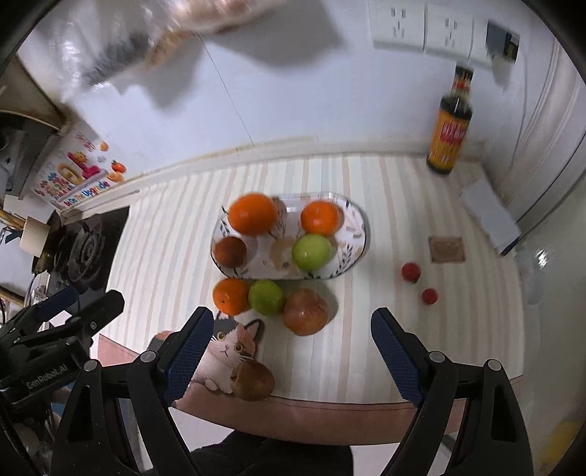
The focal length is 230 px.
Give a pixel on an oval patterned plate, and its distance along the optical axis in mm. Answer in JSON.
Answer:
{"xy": [357, 234], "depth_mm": 354}

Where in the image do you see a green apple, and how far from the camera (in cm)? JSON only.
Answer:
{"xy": [311, 252], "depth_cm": 32.1}

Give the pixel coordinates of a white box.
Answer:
(491, 216)

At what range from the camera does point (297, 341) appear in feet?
1.077

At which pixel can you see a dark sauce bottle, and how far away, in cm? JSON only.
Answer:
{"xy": [449, 136], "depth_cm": 29.1}

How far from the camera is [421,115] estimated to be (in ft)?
1.088

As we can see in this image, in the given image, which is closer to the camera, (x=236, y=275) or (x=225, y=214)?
(x=236, y=275)

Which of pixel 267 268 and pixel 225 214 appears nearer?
pixel 267 268

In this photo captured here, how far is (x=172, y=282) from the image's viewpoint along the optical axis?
0.424 m

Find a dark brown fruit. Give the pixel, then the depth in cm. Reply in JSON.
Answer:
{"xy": [230, 252], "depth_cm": 35.6}

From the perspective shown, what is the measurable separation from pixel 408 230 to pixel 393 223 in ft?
0.101

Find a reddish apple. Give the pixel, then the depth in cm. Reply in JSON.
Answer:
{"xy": [305, 312], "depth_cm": 28.8}

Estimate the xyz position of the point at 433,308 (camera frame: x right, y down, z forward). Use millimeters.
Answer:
(224, 93, 297)

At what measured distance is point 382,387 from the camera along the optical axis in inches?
10.61

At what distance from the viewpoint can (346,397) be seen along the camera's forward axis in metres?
0.277

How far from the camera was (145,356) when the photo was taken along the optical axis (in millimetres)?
67

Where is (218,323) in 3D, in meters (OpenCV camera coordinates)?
(-0.127, 0.130, 0.368)

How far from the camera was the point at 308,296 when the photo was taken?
0.988 feet

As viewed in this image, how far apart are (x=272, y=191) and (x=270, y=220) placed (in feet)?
0.361

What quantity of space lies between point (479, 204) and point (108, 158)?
3.053ft

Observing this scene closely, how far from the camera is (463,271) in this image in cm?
30.3

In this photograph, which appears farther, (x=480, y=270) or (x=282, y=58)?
(x=480, y=270)

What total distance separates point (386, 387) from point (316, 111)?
1.593 ft
